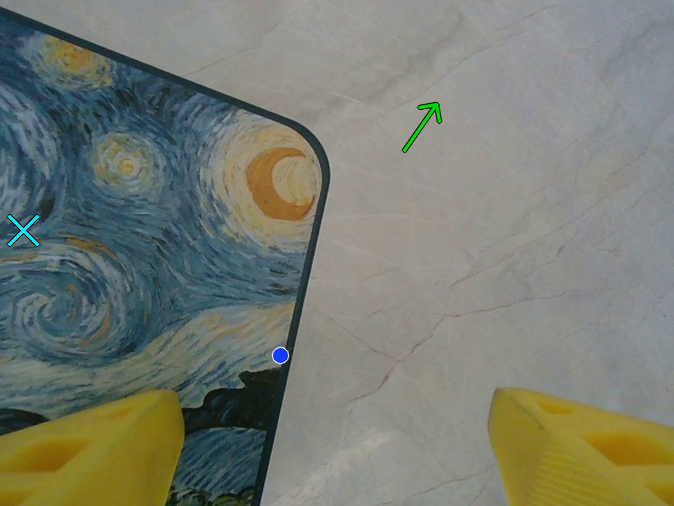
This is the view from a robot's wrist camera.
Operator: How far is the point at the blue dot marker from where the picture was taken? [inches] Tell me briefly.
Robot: The camera is 7.1 inches from the point at the blue dot marker.
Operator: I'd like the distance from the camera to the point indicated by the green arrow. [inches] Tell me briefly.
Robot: The camera is 8.8 inches from the point indicated by the green arrow.
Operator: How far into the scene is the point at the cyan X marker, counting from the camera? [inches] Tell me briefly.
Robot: Around 5.8 inches.
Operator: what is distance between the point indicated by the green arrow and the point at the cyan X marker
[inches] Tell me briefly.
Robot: Just about 7.8 inches.
